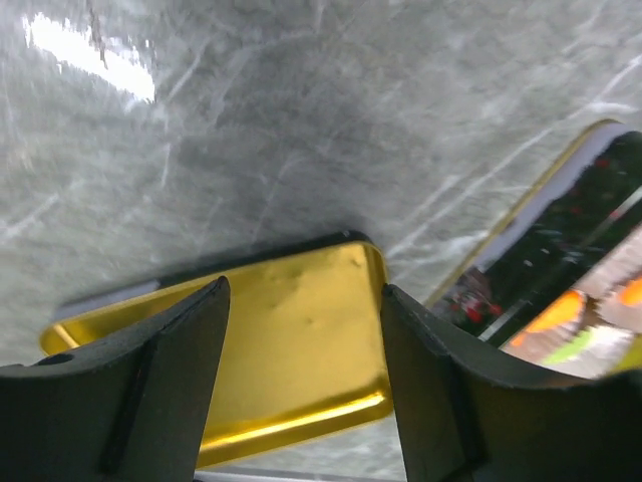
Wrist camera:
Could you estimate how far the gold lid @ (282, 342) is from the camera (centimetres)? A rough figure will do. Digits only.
24
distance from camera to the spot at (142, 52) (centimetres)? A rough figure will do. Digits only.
14
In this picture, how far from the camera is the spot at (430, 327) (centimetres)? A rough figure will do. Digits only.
10
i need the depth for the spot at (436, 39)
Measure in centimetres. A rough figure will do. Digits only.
15
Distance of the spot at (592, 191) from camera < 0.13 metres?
No.
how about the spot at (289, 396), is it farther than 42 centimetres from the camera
No.
